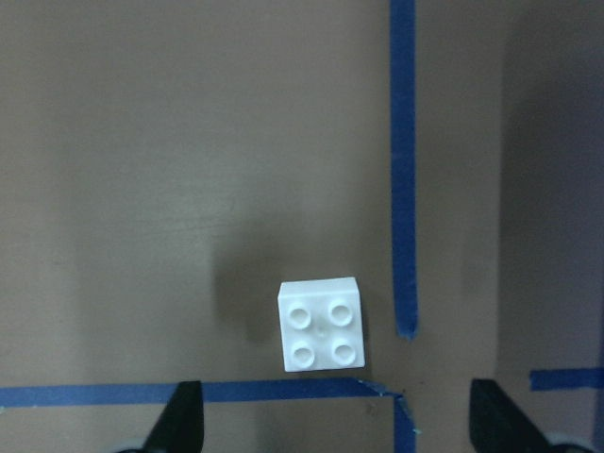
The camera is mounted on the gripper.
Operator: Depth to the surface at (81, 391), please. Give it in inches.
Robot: The surface at (81, 391) sits about 7.9 in away.
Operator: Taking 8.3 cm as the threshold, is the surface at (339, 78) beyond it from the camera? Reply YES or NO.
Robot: YES
